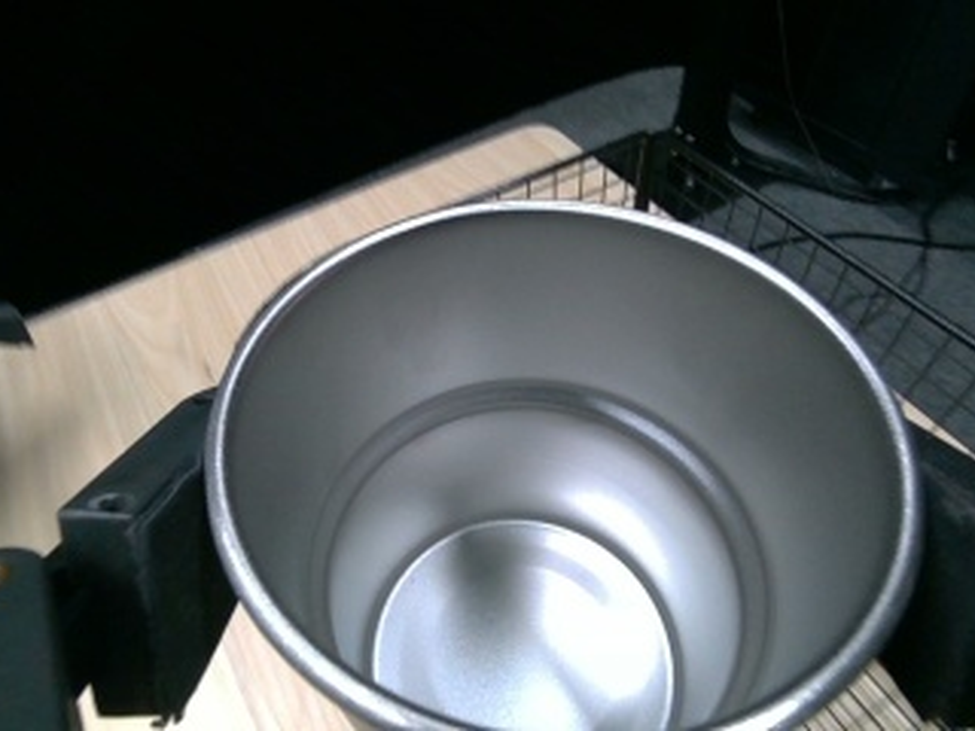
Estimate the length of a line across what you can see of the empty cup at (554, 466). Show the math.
True size: about 6.8 cm
Edges: (208, 466), (915, 466)
Size in the image = 915 - 208 = 707 px
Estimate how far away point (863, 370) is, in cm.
6.9
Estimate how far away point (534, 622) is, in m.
0.10
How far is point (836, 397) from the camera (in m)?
0.07
